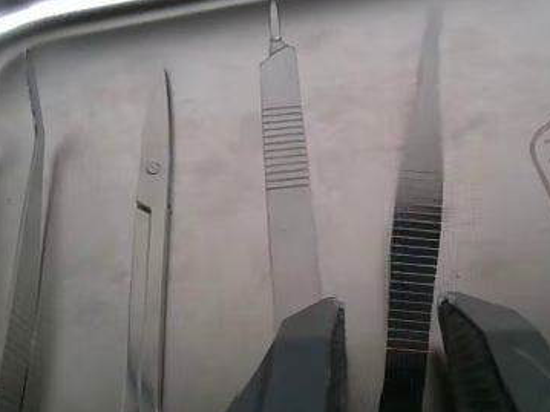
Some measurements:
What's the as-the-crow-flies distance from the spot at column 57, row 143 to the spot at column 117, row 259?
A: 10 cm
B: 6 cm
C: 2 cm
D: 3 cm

D

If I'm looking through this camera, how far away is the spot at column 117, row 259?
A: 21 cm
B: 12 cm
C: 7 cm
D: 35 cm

B

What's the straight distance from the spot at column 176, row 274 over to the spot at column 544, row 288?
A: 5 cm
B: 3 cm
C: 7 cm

C

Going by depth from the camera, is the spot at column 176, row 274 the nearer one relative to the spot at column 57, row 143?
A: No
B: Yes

B

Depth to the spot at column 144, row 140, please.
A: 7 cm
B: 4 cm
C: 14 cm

C

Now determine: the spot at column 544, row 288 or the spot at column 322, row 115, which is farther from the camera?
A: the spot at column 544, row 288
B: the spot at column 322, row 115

B

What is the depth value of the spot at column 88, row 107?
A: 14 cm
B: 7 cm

A

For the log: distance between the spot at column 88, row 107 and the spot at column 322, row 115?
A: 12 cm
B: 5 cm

B

